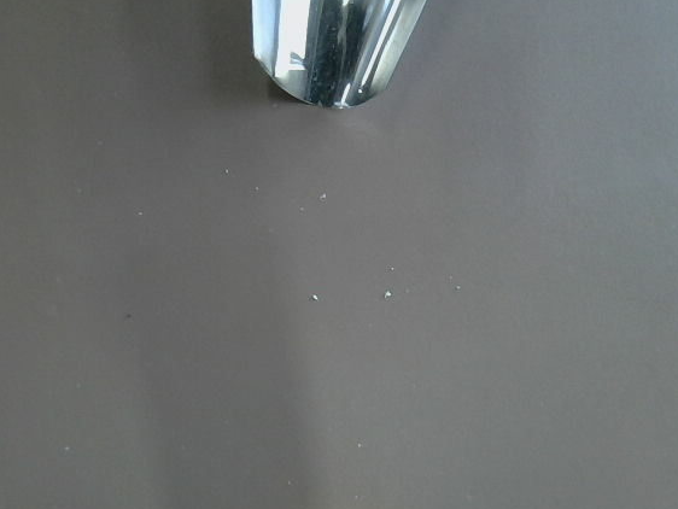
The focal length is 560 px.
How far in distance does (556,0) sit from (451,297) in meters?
0.160

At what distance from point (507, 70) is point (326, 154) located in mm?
102

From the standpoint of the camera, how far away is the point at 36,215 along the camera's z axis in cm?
31.0

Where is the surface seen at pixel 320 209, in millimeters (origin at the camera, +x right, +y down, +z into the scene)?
(-10, -24, 302)

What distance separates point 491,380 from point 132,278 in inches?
8.15

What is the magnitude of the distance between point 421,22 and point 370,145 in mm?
67

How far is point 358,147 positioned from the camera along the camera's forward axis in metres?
0.298

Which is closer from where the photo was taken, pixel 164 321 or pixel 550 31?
pixel 550 31

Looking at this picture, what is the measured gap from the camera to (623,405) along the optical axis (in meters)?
0.303

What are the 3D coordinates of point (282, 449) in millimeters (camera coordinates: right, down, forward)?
(-32, 111, 315)

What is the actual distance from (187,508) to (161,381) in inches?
3.03

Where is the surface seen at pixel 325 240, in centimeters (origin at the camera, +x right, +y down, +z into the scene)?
(-0.8, -0.8, 30.3)

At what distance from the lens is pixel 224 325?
0.310 metres

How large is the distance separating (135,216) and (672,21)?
11.69 inches

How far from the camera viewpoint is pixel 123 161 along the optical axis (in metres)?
0.305

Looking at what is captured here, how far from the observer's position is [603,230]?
11.60 inches

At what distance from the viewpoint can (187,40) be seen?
0.975ft

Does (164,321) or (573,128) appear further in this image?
(164,321)

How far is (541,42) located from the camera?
287 mm

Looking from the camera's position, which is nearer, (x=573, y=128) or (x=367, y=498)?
(x=573, y=128)

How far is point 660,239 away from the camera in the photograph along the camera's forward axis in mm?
294
